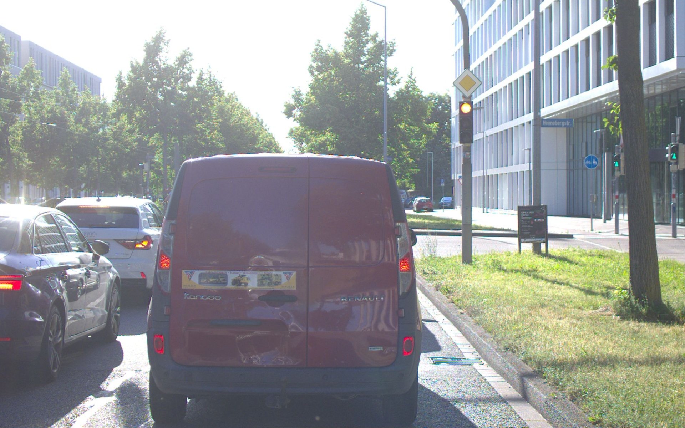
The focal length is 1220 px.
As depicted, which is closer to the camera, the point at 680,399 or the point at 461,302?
the point at 680,399

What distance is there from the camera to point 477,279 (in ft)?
63.2

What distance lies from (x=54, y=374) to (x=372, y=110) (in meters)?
57.7

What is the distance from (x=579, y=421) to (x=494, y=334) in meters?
4.76

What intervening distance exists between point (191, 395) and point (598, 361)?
408 cm

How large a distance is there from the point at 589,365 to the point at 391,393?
3055mm

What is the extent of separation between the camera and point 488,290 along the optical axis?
17.1 metres

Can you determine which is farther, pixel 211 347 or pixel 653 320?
pixel 653 320

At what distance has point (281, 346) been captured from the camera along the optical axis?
24.5ft

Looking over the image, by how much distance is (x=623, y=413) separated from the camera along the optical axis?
776 cm

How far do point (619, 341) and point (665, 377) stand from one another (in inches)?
82.3

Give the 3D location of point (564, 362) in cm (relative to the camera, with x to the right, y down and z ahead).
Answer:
(188, 128, 1027)

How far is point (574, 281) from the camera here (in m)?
19.4

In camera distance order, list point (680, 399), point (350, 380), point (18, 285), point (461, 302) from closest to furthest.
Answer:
point (350, 380), point (680, 399), point (18, 285), point (461, 302)

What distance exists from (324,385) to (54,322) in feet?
9.43

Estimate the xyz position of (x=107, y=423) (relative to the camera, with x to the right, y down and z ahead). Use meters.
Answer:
(-1.54, 1.40, 8.07)

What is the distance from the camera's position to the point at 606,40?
64.9m

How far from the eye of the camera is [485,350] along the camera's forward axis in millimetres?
12234

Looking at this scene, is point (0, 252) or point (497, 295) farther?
point (497, 295)

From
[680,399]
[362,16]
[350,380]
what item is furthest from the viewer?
[362,16]

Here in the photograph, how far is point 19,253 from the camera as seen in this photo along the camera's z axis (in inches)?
368

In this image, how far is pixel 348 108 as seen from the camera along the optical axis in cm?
6594

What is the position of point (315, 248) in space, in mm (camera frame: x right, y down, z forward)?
(-148, 233, 7447)
